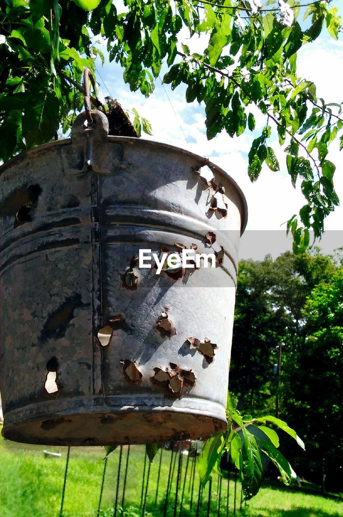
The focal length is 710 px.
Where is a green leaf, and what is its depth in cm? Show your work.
Pixel: (251, 465)
Edges: (247, 429), (252, 497)
Span in pixels = sqrt((252 - 247)^2 + (497 - 429)^2) = 68 px
Actual span: about 6.5 cm
Depth = focal length * actual span / span in pixels = 710 * 6.5 / 68 = 67.9 cm
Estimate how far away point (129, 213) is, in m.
0.502
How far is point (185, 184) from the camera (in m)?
0.526
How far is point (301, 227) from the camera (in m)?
0.789
